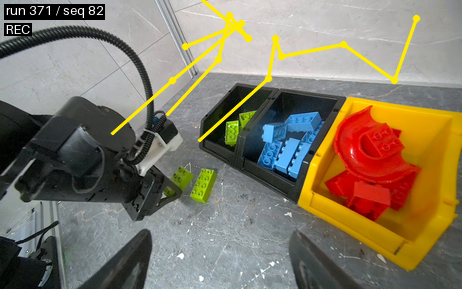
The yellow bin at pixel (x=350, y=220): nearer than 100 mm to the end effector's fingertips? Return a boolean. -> false
